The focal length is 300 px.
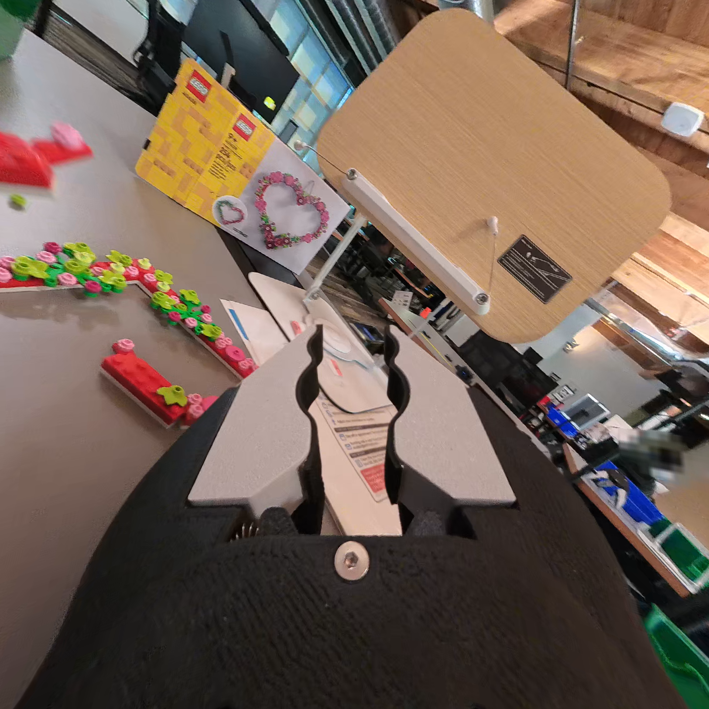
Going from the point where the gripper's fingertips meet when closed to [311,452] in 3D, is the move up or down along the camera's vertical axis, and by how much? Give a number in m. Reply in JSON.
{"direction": "down", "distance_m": 0.038}

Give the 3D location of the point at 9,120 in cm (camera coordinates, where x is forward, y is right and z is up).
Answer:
(26.3, -30.4, 20.7)

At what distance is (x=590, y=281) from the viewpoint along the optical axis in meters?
0.311

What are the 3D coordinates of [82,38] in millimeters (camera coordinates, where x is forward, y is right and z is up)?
(3819, -3496, 4060)

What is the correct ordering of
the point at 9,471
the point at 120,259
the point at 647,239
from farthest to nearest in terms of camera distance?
1. the point at 647,239
2. the point at 120,259
3. the point at 9,471

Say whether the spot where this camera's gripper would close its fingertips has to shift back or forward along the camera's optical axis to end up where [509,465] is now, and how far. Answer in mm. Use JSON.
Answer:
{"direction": "back", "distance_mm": 83}

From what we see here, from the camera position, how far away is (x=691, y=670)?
0.148 metres

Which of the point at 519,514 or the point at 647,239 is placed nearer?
the point at 519,514

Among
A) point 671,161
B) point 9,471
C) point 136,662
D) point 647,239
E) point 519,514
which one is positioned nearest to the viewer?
point 136,662

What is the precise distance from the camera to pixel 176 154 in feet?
1.162

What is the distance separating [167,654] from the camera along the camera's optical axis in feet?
0.134

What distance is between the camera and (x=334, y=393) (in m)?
0.303

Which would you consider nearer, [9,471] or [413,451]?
[413,451]

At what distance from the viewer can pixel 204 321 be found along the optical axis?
0.231 metres

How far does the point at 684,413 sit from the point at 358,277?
4072 mm

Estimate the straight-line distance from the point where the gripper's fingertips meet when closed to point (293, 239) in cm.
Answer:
36.8

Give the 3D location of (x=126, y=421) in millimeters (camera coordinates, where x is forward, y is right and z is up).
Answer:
(150, -115, -34)

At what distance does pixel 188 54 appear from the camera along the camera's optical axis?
14.388 ft

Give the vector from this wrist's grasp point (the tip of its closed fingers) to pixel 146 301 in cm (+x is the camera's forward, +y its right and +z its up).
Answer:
(6.7, -15.4, 2.6)

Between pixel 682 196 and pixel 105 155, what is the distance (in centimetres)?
484.6

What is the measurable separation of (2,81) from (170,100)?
157 millimetres

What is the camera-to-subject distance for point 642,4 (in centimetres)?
232.0

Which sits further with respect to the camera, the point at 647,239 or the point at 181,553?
the point at 647,239

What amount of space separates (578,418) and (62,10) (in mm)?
7915

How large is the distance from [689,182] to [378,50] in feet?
14.829

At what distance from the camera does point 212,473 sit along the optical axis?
2.70 inches

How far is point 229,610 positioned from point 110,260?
0.815 feet
